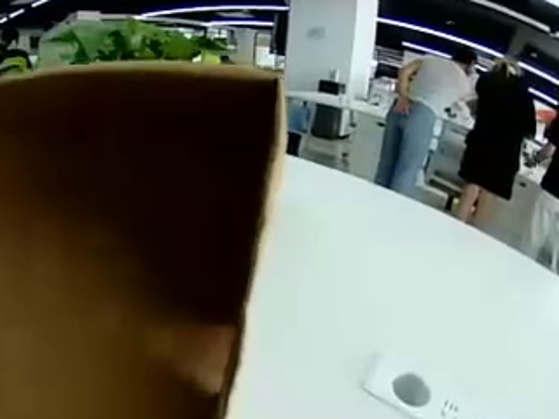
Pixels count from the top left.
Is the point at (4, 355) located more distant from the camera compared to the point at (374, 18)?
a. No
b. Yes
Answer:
a. No
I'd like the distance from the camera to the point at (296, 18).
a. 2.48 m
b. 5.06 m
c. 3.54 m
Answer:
b. 5.06 m
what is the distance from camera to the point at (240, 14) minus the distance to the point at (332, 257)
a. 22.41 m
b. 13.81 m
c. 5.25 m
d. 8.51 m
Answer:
c. 5.25 m
